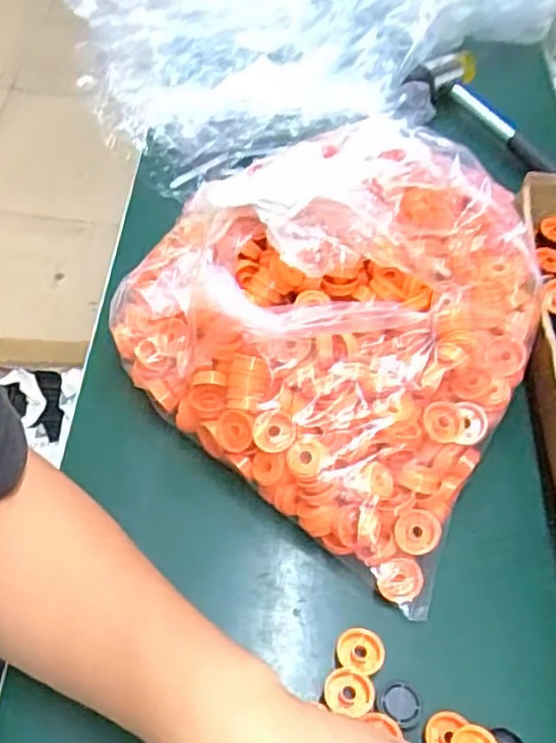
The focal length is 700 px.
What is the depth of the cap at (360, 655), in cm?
39.3
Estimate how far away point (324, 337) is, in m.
0.400
